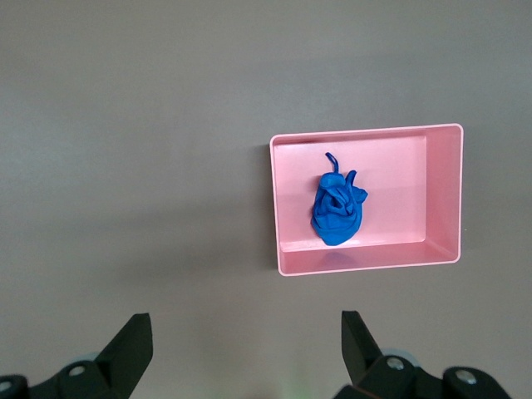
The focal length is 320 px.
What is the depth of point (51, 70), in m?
0.588
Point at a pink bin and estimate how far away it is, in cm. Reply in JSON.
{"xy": [445, 194], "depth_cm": 58.7}
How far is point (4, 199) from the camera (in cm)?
62.4
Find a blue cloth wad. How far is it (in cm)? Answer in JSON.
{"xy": [336, 212], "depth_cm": 60.2}
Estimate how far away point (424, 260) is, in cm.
58.4
